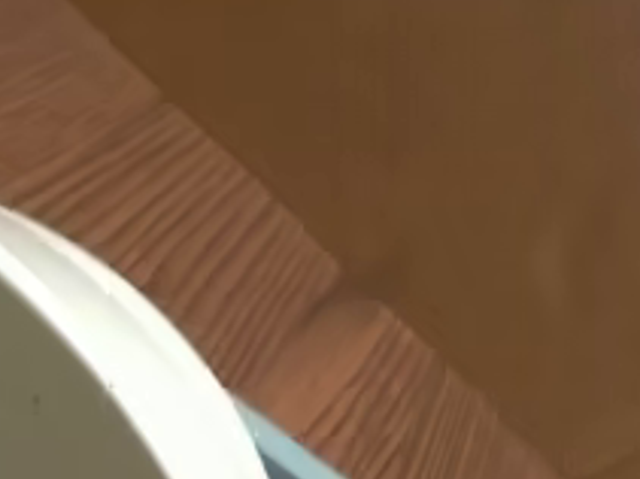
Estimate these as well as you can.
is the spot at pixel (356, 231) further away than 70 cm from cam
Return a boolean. false
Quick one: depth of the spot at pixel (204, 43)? about 46.8 cm
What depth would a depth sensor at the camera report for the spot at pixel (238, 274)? about 43.7 cm
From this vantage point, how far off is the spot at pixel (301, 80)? about 46.1 cm
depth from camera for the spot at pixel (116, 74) about 47.2 cm
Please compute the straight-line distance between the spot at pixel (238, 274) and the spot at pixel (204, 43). about 11.1 cm
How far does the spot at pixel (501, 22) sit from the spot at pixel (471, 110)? about 4.0 cm
